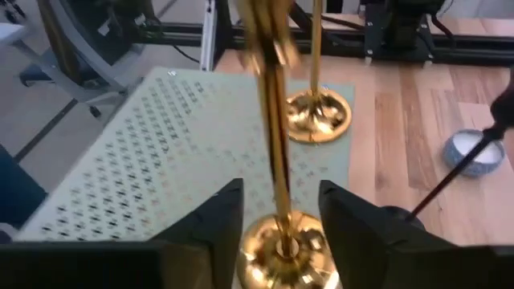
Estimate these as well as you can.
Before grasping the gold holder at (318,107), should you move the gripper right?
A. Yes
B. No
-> A
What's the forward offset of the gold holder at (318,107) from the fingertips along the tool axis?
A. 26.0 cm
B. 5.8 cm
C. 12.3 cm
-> C
